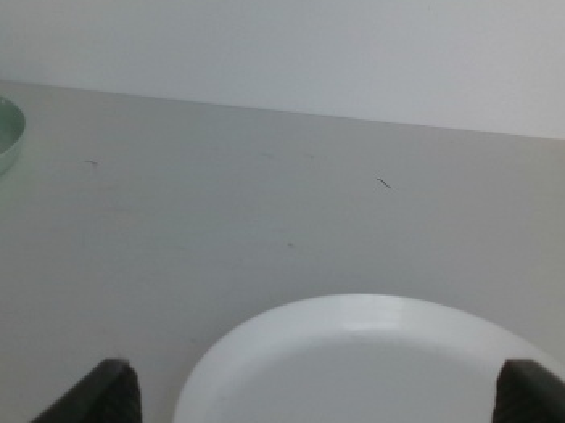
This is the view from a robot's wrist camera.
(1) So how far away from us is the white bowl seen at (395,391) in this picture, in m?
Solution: 0.354 m
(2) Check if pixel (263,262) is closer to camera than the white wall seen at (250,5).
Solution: yes
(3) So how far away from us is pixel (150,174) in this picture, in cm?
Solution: 53.4 cm
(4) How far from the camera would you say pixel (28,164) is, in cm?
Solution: 52.9 cm
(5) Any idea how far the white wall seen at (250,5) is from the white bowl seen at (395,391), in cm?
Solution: 37.9 cm
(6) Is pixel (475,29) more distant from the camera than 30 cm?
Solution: yes
